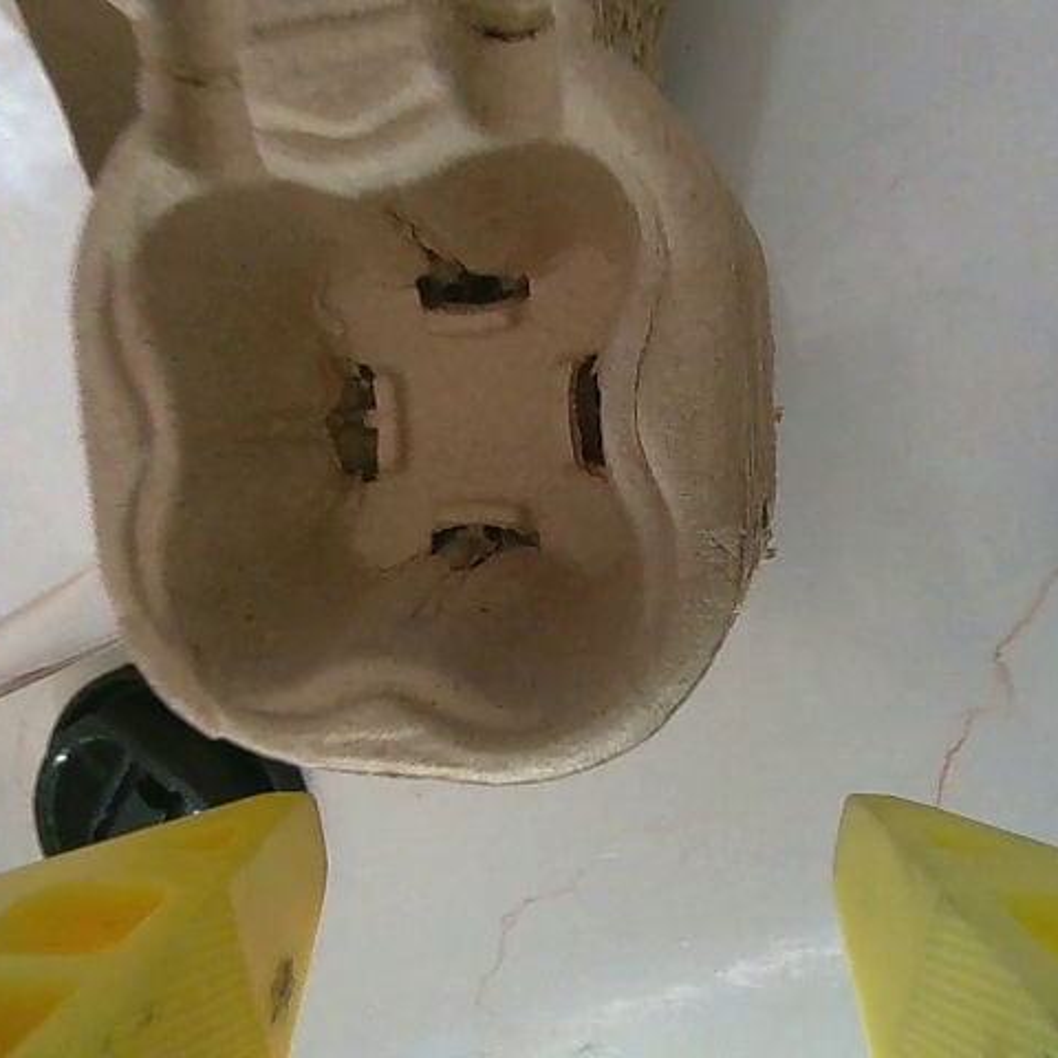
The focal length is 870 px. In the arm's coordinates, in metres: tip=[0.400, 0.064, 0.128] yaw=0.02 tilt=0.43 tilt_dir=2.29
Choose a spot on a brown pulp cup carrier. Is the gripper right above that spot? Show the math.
Brown pulp cup carrier: at (424, 303)
Going straight down, the gripper lands at: (636, 746)
Offset right in the picture ~ -0.049 m
Offset up in the picture ~ 0.065 m
Picture right, in the arm's axes = (cos(yaw), sin(yaw)) = (cos(0.02), sin(0.02)) = (1.000, 0.020)
Picture up, in the arm's axes = (-sin(yaw), cos(yaw)) = (-0.020, 1.000)
Move = offset right * picture right + offset up * picture up = -0.049 * (1.000, 0.020) + 0.065 * (-0.020, 1.000) = (-0.050, 0.064) m
New position = tip + move = (0.400, 0.064) + (-0.050, 0.064) = (0.350, 0.128) m
Length of the move = sqrt((-0.050)**2 + 0.064**2) = 0.081 m
Lined up (within 0.02 m)? 0.081 >= 0.02, so no
